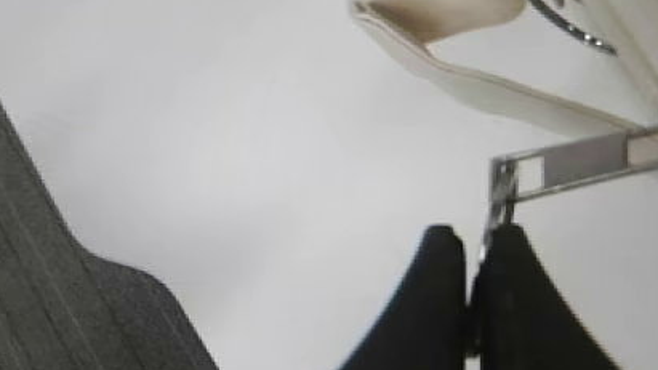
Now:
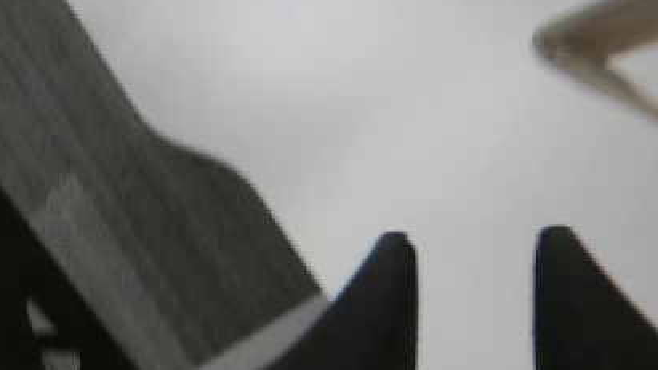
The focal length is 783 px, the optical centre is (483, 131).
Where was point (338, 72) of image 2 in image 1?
[254, 175]
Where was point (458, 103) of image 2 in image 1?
[367, 191]
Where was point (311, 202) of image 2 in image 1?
[221, 307]
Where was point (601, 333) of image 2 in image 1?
on the gripper
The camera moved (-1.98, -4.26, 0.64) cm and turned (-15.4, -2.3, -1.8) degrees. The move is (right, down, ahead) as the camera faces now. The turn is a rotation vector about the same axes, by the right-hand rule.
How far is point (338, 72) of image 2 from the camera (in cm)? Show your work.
Same point in image 1: (254, 175)
Lens distortion: small
Without the rotation = (254, 175) rotated by (15.4, 2.3, 1.8) degrees = (285, -44)
Disparity in y = -44 - 72 = -116 px
Pixels from centre = -44 - 131 = -175 px
Depth = (focal length * move down - pixels from centre * move ahead) / disparity = (783 * (-4.26) - (-175) * 0.64) / (-116) = (-3335.58 - (-112)) / (-116) = -3223.58 / (-116) = 27.8 cm
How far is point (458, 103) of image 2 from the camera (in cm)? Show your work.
Same point in image 1: (367, 191)
Lens distortion: small
Without the rotation = (367, 191) rotated by (15.4, 2.3, 1.8) degrees = (399, -24)
Disparity in y = -24 - 103 = -127 px
Pixels from centre = -24 - 131 = -155 px
Depth = (focal length * move down - pixels from centre * move ahead) / disparity = (783 * (-4.26) - (-155) * 0.64) / (-127) = (-3335.58 - (-99.2)) / (-127) = -3236.38 / (-127) = 25.5 cm
